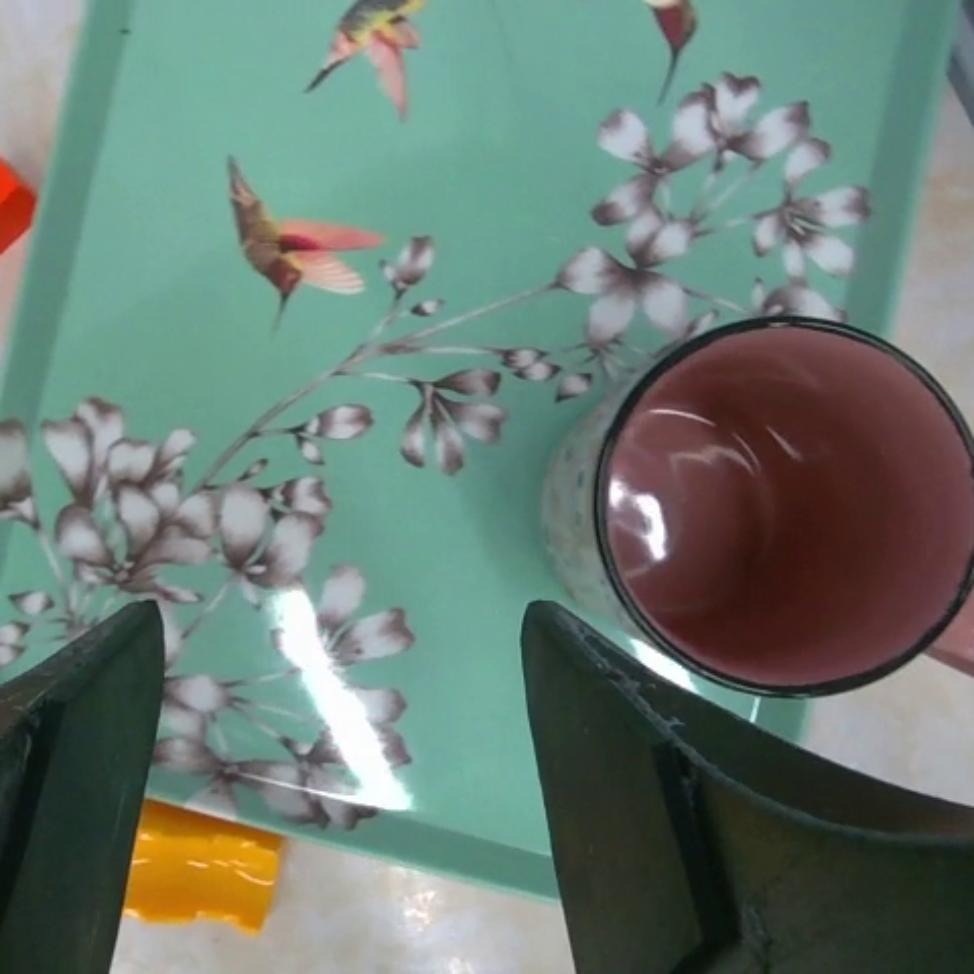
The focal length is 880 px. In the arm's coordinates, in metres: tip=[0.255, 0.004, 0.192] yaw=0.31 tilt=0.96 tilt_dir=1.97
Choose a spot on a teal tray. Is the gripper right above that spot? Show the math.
Teal tray: at (481, 203)
Going straight down, the gripper lands at: (411, 589)
Error right in the image ≈ 0.028 m
Error up in the image ≈ 0.142 m
Image right, in the arm's axes = (cos(yaw), sin(yaw)) = (cos(0.31), sin(0.31)) = (0.952, 0.305)
Image up, in the arm's axes = (-sin(yaw), cos(yaw)) = (-0.305, 0.952)
Move = error right × image right + error up × image up = 0.028 × (0.952, 0.305) + 0.142 × (-0.305, 0.952) = (-0.017, 0.144) m
Target = tip + move = (0.255, 0.004) + (-0.017, 0.144) = (0.238, 0.148) m
Distance to move = √((-0.017)² + 0.144²) = 0.145 m
Lined up (within 0.02 m)? 0.145 ≥ 0.02, so no
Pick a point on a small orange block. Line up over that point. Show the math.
Small orange block: at (197, 863)
Going straight down, the gripper lands at: (411, 589)
Error right in the image ≈ -0.075 m
Error up in the image ≈ -0.097 m
Image right, in the arm's axes = (cos(yaw), sin(yaw)) = (cos(0.31), sin(0.31)) = (0.952, 0.305)
Image up, in the arm's axes = (-sin(yaw), cos(yaw)) = (-0.305, 0.952)
Move = error right × image right + error up × image up = -0.075 × (0.952, 0.305) + (-0.097) × (-0.305, 0.952) = (-0.042, -0.115) m
Target = tip + move = (0.255, 0.004) + (-0.042, -0.115) = (0.213, -0.111) m
Distance to move = √((-0.042)² + (-0.115)²) = 0.122 m
Already lined up (within 0.02 m)? 0.122 ≥ 0.02, so no
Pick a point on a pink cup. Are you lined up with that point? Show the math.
Pink cup: at (790, 510)
Going straight down, the gripper lands at: (411, 589)
Error right in the image ≈ 0.126 m
Error up in the image ≈ 0.026 m
Image right, in the arm's axes = (cos(yaw), sin(yaw)) = (cos(0.31), sin(0.31)) = (0.952, 0.305)
Image up, in the arm's axes = (-sin(yaw), cos(yaw)) = (-0.305, 0.952)
Move = error right × image right + error up × image up = 0.126 × (0.952, 0.305) + 0.026 × (-0.305, 0.952) = (0.112, 0.063) m
Target = tip + move = (0.255, 0.004) + (0.112, 0.063) = (0.367, 0.067) m
Distance to move = √(0.112² + 0.063²) = 0.129 m
Lined up (within 0.02 m)? 0.129 ≥ 0.02, so no
